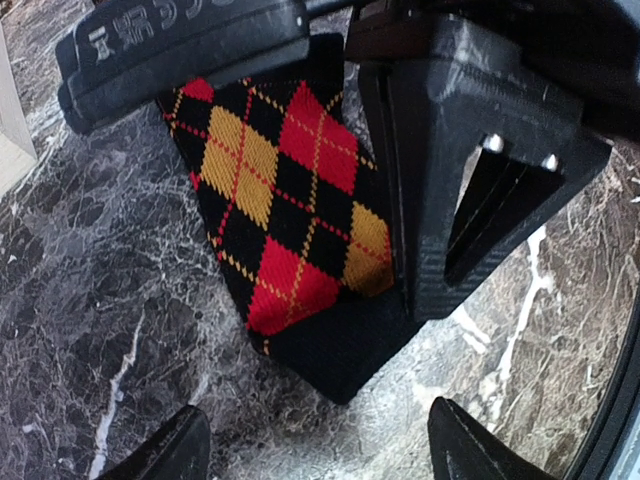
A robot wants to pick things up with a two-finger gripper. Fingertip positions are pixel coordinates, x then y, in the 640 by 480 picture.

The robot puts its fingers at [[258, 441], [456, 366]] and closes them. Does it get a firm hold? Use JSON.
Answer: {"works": false, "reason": "slips"}

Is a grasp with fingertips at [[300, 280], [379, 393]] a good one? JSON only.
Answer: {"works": true}

